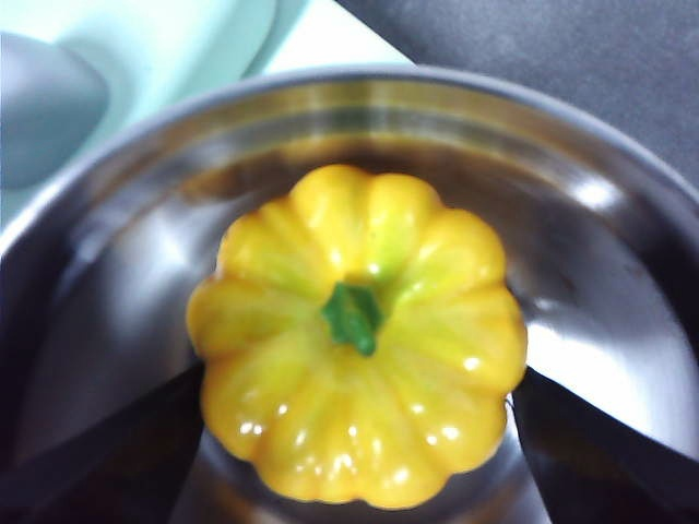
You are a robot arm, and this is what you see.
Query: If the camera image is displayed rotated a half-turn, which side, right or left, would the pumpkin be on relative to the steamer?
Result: right
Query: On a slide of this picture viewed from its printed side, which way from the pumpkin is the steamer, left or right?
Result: right
